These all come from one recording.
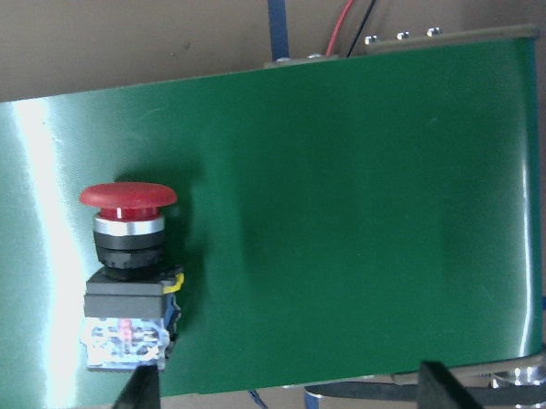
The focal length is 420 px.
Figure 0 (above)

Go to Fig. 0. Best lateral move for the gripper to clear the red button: right.
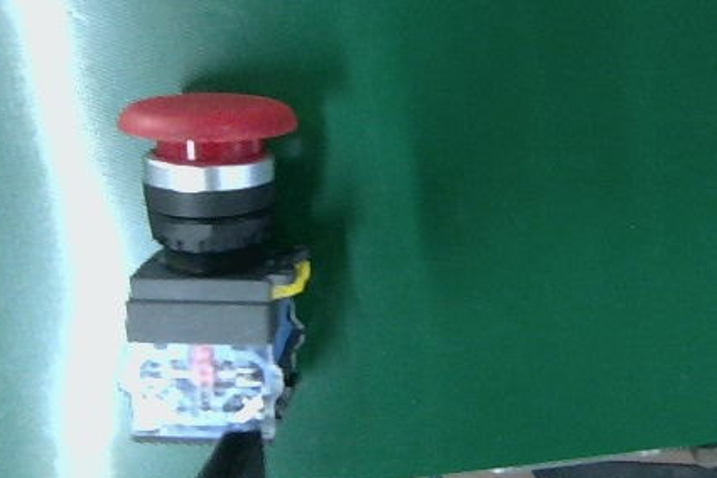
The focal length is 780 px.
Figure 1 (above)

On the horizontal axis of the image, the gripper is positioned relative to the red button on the right.
